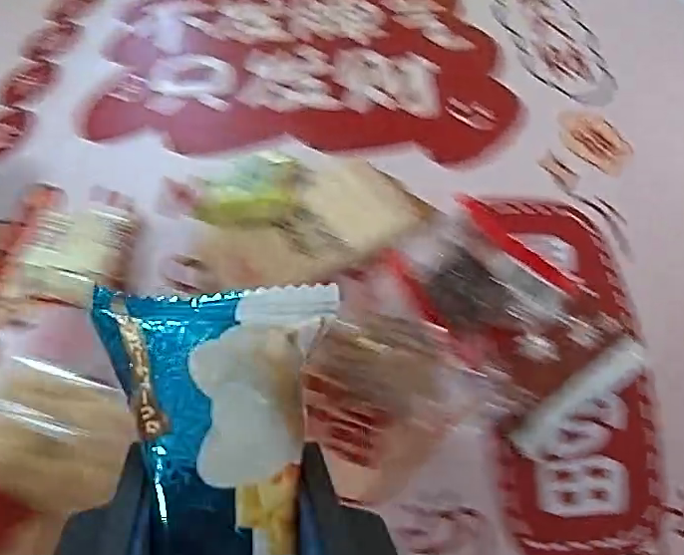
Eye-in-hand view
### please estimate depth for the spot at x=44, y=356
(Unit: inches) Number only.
11

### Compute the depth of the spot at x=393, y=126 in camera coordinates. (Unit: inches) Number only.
16

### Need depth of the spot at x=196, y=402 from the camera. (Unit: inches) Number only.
4

